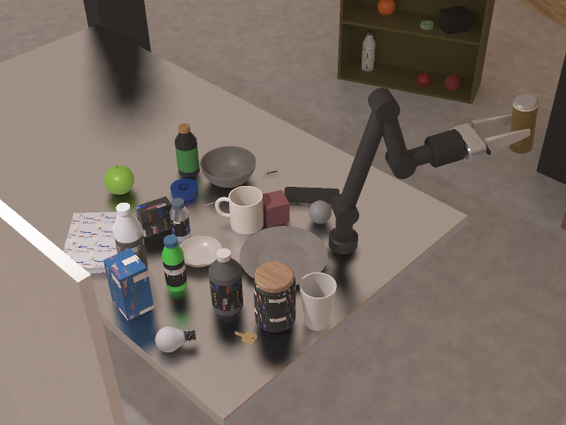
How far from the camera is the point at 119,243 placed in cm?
165.9

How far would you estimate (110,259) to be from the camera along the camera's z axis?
1.597m

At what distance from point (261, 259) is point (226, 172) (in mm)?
357

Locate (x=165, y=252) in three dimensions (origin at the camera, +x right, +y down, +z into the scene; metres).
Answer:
(-0.252, 0.087, 1.633)

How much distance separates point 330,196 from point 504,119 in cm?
47.5

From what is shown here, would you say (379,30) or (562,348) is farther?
(379,30)

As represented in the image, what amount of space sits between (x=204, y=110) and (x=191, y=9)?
2.262 metres

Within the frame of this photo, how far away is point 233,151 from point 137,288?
0.573 metres

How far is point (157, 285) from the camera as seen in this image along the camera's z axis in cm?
171.2

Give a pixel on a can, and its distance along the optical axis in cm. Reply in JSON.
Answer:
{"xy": [523, 121], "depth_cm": 165.2}

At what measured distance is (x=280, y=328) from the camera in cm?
158.6

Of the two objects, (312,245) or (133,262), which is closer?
(133,262)

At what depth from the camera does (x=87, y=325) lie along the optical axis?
40.53 inches

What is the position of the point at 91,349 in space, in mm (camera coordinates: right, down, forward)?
(-269, 192, 1067)

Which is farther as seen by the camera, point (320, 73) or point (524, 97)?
point (320, 73)

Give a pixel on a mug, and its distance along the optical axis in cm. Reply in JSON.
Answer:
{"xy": [244, 215], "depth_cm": 180.5}

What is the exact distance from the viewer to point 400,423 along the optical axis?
7.196 feet

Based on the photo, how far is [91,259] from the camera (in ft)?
5.758

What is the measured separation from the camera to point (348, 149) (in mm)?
3259
